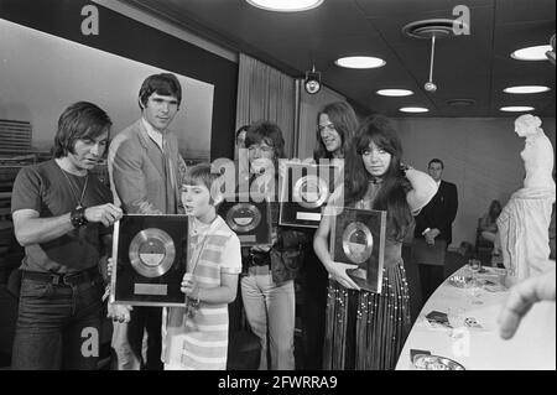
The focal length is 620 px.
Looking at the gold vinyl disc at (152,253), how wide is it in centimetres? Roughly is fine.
About 18 cm
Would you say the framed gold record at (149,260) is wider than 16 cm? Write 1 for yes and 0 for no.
1
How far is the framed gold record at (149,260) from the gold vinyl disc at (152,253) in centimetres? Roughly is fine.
About 3 cm
